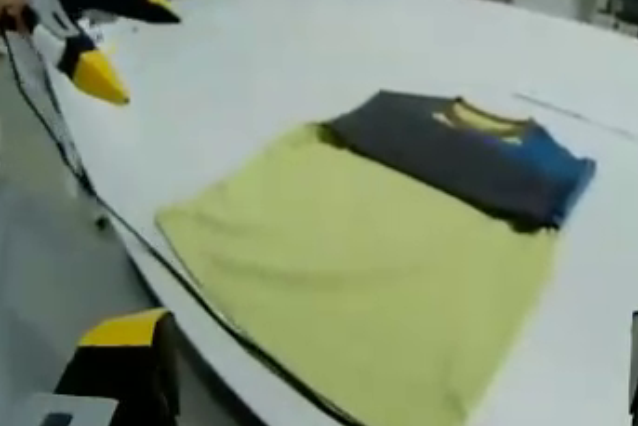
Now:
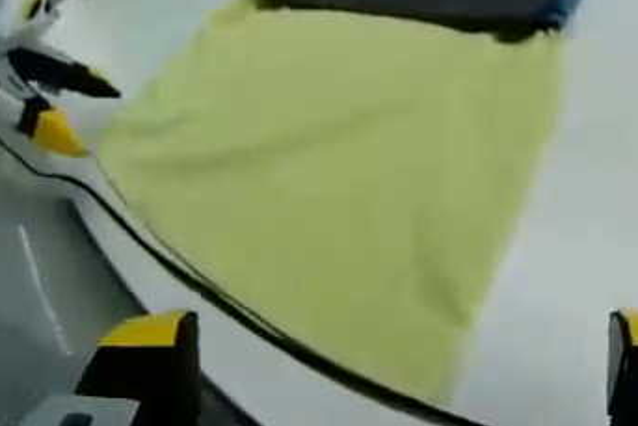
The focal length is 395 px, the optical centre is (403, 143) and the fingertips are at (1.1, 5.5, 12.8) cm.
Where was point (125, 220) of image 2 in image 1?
[200, 300]
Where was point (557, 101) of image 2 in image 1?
[546, 285]
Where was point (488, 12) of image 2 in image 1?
[509, 203]
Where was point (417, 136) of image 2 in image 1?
[446, 295]
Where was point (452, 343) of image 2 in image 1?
out of view
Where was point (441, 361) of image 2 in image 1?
out of view
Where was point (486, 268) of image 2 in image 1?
[481, 384]
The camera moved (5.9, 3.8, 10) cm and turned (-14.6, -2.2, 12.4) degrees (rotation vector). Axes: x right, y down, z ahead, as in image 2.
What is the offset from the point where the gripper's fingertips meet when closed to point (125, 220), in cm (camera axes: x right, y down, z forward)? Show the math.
In image 1: (200, 300)
Lens distortion: too large to triangulate
Estimated depth ≈ 23.2 cm
Right of the camera ≈ -20.2 cm
Down from the camera ≈ 5.6 cm
Offset = (right, down, depth) - fingertips = (-20.2, 5.6, 23.2) - (1.1, 5.5, 12.8) = (-21.3, 0.1, 10.4) cm
Between the fingers? no
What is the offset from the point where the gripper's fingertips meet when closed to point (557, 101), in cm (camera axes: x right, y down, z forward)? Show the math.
In image 1: (546, 285)
Lens distortion: too large to triangulate
Estimated depth ≈ 22.6 cm
Right of the camera ≈ 9.3 cm
Down from the camera ≈ -2.6 cm
Offset = (right, down, depth) - fingertips = (9.3, -2.6, 22.6) - (1.1, 5.5, 12.8) = (8.2, -8.1, 9.8) cm
Between the fingers? no
